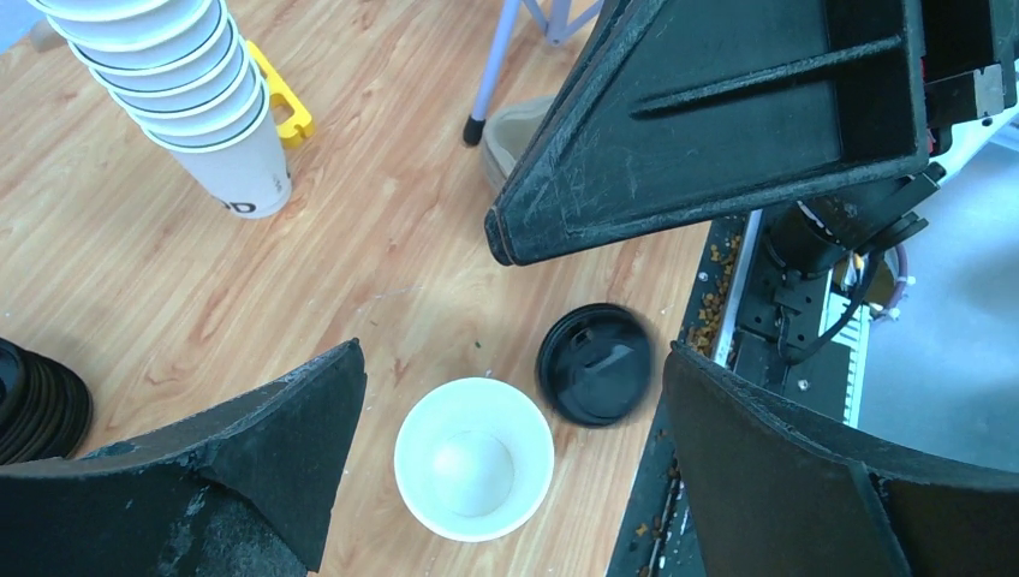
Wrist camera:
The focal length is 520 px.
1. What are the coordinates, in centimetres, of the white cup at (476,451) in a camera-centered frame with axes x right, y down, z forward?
(-3.2, 11.9, 39.1)
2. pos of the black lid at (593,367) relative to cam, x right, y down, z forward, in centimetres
(5.8, 5.8, 40.8)
